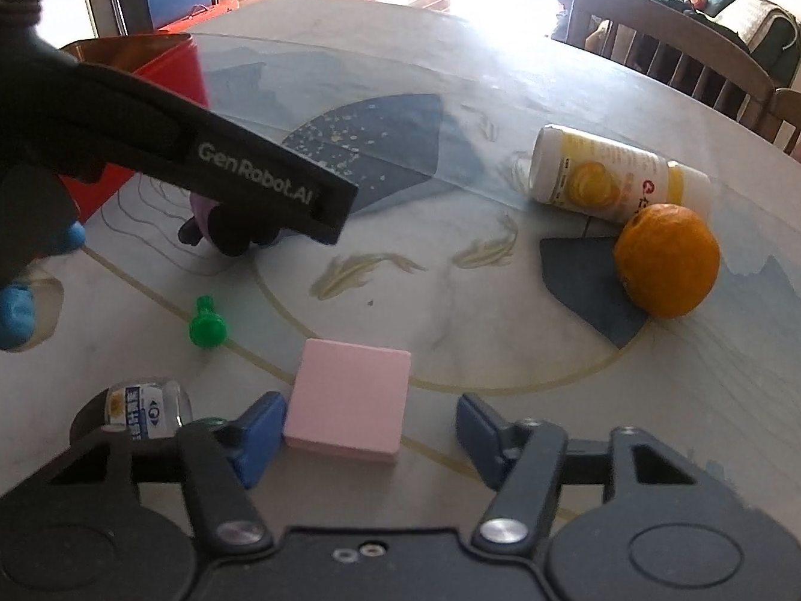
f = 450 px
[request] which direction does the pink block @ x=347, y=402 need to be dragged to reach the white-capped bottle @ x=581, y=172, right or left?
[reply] right
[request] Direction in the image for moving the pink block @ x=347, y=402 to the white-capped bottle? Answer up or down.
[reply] up
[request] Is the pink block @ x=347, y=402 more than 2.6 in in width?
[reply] no
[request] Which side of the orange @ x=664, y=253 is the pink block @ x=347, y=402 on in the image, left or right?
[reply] left
